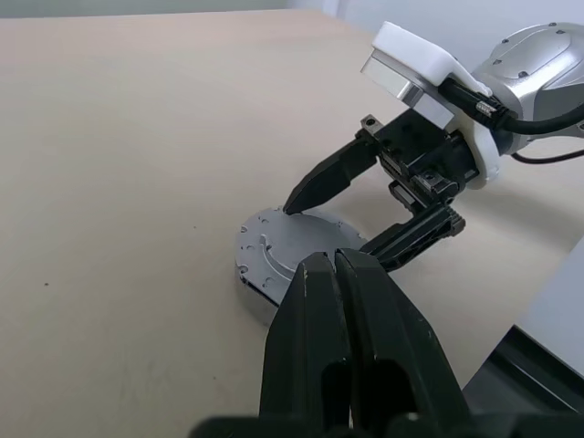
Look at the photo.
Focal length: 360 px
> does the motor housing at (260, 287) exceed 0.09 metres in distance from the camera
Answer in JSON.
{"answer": true}
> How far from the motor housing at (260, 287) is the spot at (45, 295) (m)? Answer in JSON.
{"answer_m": 0.131}
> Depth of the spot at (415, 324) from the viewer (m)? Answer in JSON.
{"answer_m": 0.068}
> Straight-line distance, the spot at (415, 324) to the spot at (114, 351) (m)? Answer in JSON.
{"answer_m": 0.184}
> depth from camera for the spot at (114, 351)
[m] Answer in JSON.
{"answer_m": 0.197}
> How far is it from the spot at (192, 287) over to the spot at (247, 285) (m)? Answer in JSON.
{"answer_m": 0.049}
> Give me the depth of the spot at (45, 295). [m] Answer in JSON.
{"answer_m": 0.213}
